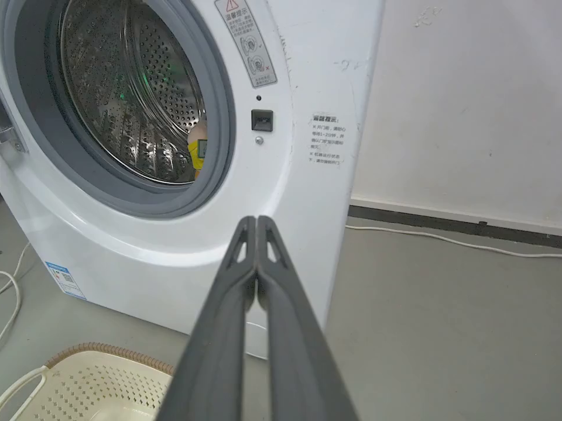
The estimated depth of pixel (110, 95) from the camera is 46 centimetres.
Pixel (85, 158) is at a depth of 44 centimetres.
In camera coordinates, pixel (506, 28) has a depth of 60 centimetres.
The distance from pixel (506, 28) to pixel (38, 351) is 120 centimetres.
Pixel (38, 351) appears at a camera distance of 56 centimetres.
